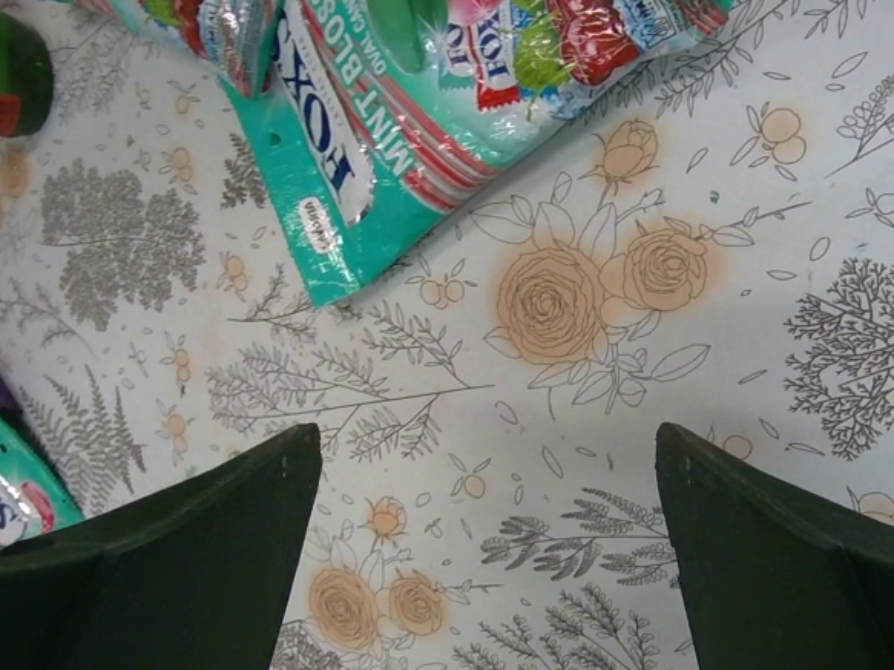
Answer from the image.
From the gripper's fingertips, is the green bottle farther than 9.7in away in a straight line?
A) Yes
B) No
A
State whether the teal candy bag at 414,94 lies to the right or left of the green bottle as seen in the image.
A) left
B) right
B
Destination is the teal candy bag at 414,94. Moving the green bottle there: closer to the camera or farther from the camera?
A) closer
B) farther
A
